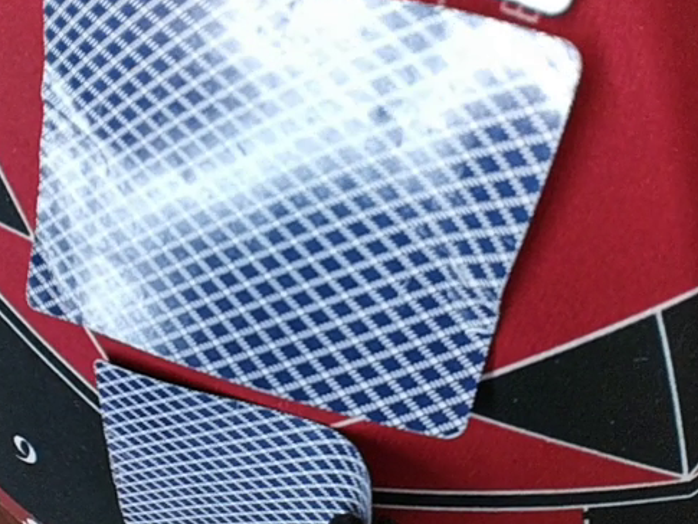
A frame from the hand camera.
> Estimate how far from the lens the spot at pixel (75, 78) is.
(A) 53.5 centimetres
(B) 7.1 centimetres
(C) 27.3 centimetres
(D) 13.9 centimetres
B
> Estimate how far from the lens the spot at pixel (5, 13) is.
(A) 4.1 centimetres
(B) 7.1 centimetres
B
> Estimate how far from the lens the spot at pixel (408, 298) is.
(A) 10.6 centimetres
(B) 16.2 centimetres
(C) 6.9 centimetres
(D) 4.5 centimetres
C
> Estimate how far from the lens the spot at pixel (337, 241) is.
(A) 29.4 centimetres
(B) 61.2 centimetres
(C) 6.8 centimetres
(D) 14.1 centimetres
C
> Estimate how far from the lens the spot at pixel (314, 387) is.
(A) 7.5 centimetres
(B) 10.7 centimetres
A
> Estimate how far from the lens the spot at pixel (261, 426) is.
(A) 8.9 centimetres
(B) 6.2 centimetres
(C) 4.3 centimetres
A
